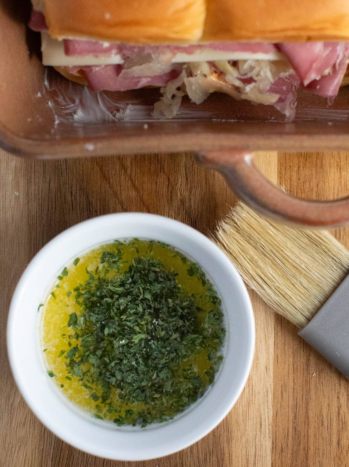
Find the distance between the point at <116, 164> and the camera. Answer in cm.
=> 24.3
Say the depth of the white ceramic bowl. Answer in cm.
=> 22.4
So how far is the white ceramic bowl at pixel <93, 427> from the point at <290, 171>? Answer in cm.
=> 12.6
Report the point-to-point distance between the point at <334, 381> and the point at <116, 164>. Answer in cm.
=> 12.5
From where this photo was taken, how far away is the point at <334, 381>? Answer in cm.
=> 24.7
